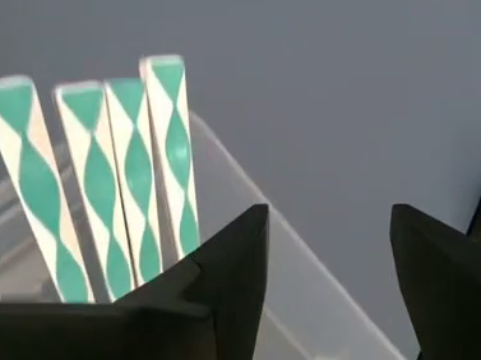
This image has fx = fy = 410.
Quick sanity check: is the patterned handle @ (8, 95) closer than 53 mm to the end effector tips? No.
